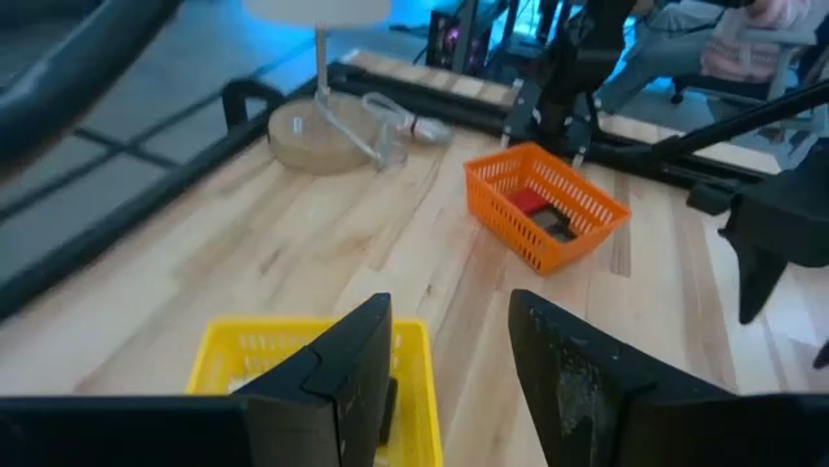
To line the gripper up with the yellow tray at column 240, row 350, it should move 14.3 centimetres to the left and 13.0 centimetres down.
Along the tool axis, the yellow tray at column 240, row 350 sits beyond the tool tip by 16.7 centimetres.
